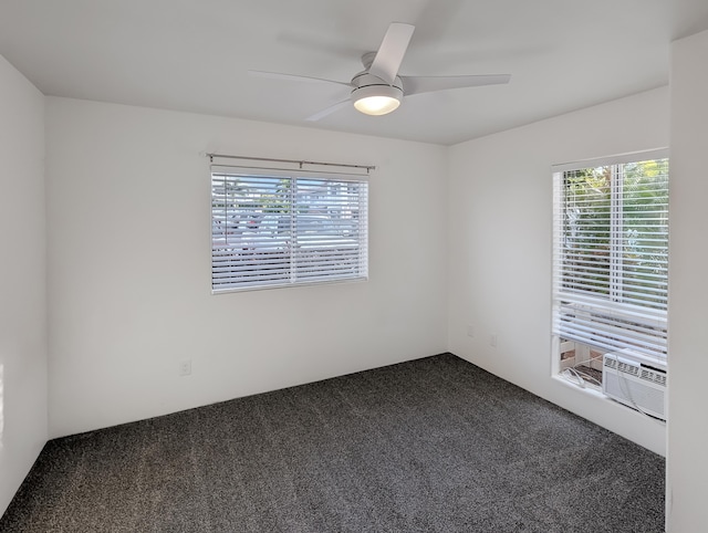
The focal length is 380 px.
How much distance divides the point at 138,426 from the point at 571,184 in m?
3.84

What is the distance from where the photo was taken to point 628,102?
262cm

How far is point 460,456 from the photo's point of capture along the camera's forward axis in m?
2.52

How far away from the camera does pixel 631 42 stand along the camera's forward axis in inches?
73.3

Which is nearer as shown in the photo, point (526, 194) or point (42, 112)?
point (42, 112)

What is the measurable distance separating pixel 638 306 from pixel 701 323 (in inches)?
39.4

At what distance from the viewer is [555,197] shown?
319cm

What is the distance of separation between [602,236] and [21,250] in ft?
12.6

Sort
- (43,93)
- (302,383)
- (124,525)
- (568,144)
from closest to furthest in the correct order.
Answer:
(124,525) → (43,93) → (568,144) → (302,383)

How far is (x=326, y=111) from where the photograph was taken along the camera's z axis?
219 centimetres

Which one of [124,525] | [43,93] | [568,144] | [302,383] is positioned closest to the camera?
[124,525]

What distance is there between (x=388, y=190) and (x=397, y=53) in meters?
2.37

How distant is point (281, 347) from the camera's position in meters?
3.49

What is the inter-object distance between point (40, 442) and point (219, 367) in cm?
121

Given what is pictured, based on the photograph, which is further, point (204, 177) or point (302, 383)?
point (302, 383)

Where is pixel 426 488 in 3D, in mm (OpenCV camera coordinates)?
(419, 1284, 2225)

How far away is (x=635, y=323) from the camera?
2.70m

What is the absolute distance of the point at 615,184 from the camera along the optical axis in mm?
2756

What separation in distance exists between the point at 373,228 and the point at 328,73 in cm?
184

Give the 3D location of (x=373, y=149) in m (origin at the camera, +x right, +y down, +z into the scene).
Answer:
(0.19, -1.15, 3.80)

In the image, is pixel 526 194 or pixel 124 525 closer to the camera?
pixel 124 525

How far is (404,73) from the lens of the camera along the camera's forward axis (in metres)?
2.22

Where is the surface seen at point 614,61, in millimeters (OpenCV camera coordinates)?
(1402, -1104, 2068)
